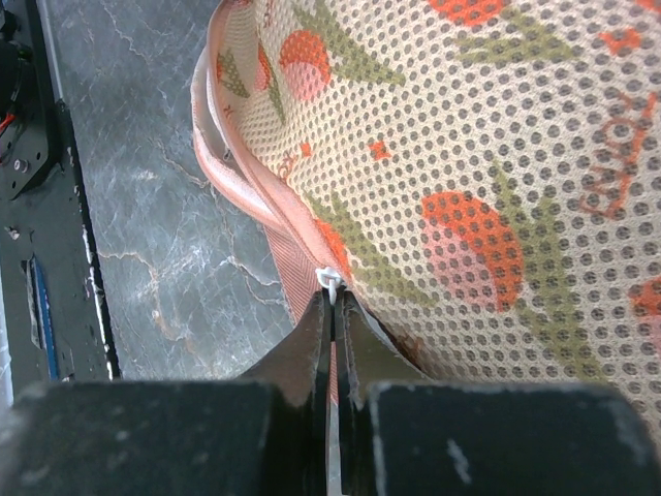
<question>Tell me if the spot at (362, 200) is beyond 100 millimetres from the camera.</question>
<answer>yes</answer>
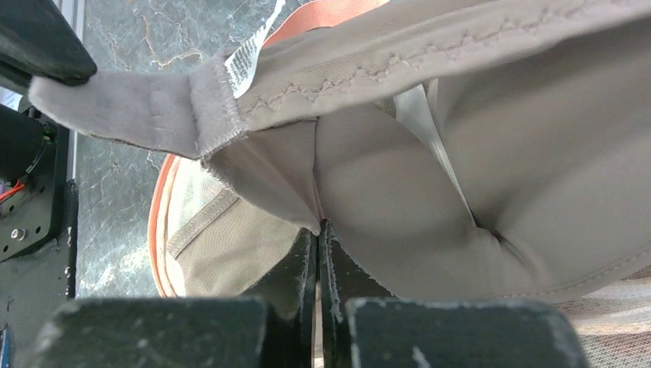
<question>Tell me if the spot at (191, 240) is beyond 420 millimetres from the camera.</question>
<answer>no</answer>
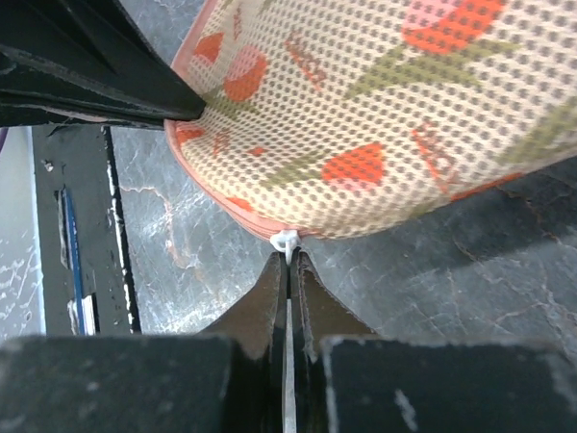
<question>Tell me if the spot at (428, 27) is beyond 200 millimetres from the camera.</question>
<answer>no</answer>
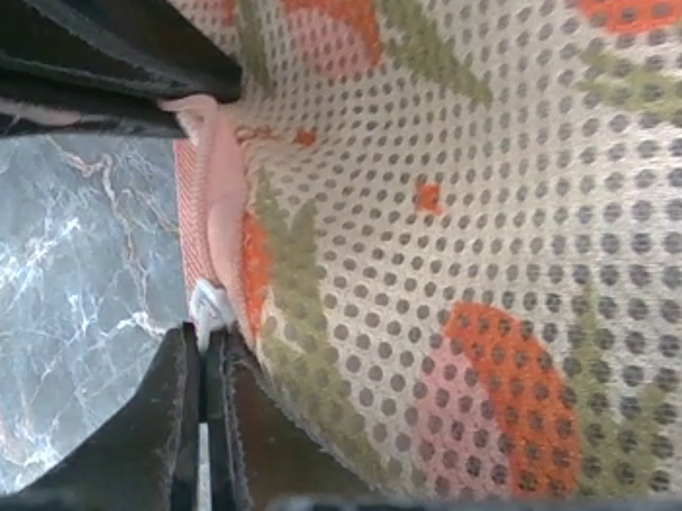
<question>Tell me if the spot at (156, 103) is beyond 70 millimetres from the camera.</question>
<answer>yes</answer>
